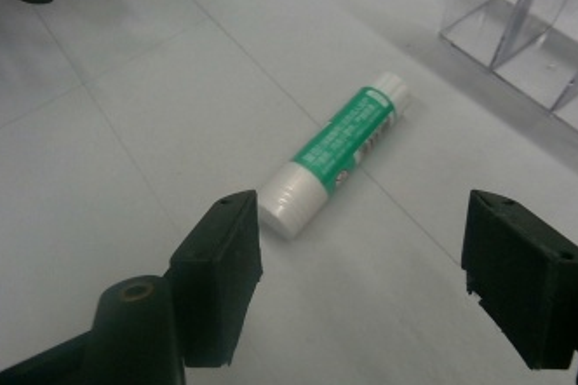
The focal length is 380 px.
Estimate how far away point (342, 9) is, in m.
0.252
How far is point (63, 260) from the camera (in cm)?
18.1
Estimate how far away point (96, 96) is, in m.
0.228
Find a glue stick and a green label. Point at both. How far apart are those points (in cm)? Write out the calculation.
Glue stick: at (295, 194), depth ≈ 16.3 cm
Green label: at (329, 155), depth ≈ 17.0 cm
Difference across the image ≈ 2.3 cm
Depth difference = 17.0 - 16.3 = 0.7 cm
Total distance = sqrt(difference across the image^2 + depth difference^2) = sqrt(2.3^2 + 0.7^2) = 2.4 cm
